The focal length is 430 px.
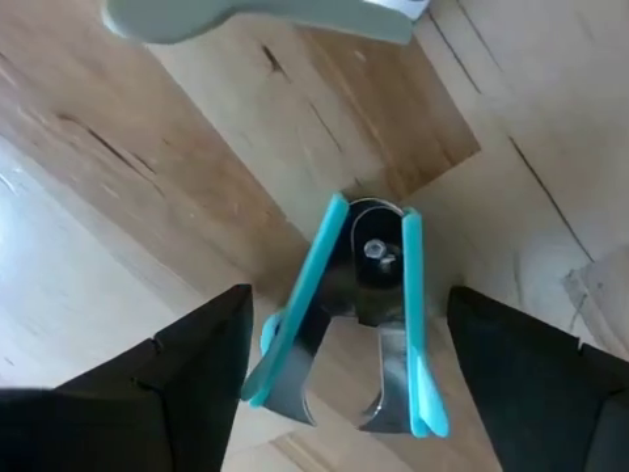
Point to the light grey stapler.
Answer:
(177,16)

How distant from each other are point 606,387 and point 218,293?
0.081 meters

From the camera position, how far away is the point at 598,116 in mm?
79

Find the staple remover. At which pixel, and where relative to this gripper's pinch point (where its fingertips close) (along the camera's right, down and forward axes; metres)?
(357,321), offset (0.000, 0.001, -0.005)

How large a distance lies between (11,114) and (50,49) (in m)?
0.018

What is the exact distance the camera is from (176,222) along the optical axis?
0.098 metres

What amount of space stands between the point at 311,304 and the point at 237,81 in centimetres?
4.9

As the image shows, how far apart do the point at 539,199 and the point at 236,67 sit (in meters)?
0.066

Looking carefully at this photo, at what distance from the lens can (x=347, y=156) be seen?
8.7 centimetres

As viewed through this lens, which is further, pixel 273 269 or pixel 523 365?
pixel 273 269

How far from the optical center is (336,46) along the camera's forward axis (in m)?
0.077

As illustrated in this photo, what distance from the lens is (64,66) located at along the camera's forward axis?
0.084 meters

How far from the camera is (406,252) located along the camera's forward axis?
8.5 centimetres

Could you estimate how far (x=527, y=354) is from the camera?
74 mm

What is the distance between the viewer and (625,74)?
0.075 metres

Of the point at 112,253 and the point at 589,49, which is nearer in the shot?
the point at 589,49

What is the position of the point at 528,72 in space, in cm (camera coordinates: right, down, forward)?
(3.9, -3.0, 7.7)

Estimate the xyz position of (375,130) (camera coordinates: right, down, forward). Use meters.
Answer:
(0.012, -0.021, 0.084)
